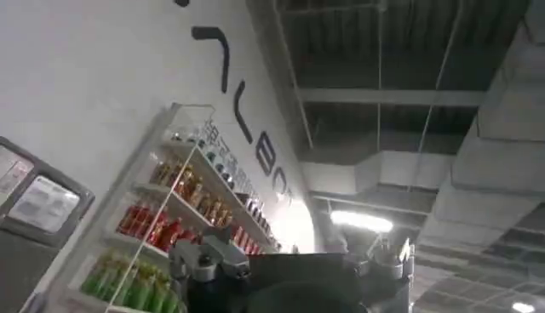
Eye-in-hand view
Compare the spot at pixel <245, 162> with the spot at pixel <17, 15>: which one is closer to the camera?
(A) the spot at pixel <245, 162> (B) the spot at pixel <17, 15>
B
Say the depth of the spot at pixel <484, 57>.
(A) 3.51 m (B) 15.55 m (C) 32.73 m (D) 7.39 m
A
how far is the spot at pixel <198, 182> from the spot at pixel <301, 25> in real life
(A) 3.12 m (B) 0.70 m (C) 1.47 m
A
